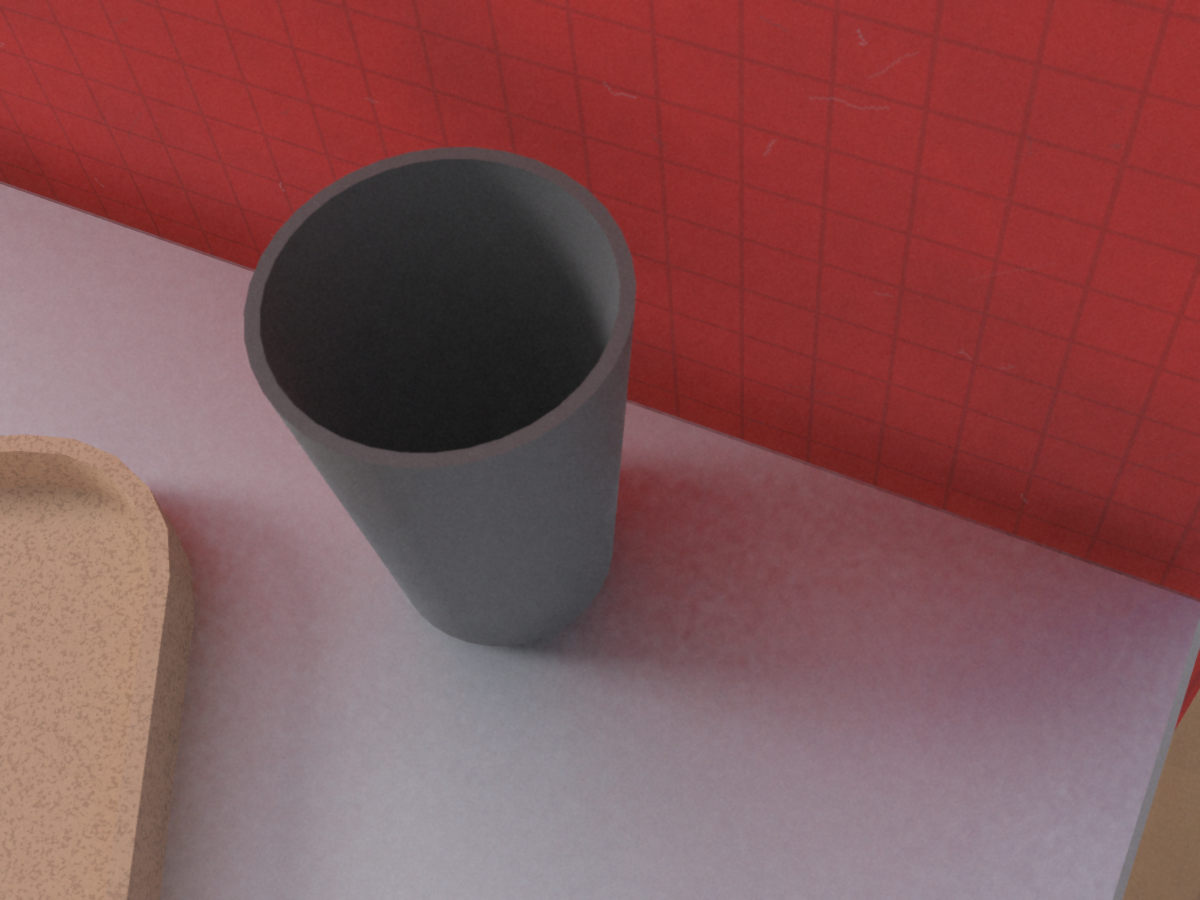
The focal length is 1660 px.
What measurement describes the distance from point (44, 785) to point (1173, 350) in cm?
25.5

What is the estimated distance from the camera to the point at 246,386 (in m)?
0.42

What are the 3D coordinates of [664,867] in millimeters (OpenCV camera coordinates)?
(13, 87, 346)

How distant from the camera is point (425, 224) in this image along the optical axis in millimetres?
334

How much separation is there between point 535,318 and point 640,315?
56 millimetres

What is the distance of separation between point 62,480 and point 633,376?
0.472ft

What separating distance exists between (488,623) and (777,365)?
9.5cm

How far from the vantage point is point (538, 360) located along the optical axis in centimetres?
36.4

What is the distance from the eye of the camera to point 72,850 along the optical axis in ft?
1.16

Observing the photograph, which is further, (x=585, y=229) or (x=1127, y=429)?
(x=1127, y=429)

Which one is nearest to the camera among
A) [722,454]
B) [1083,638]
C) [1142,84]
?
[1142,84]

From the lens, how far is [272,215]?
443 millimetres

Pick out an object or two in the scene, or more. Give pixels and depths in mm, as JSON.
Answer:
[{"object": "cup", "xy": [458, 357], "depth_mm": 367}]

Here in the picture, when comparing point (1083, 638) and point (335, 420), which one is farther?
point (1083, 638)

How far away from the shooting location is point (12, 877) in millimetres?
352

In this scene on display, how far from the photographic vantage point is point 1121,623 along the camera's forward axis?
1.203 feet

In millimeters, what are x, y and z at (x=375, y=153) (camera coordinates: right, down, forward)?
(-54, -71, 396)

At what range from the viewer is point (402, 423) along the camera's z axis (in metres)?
0.37
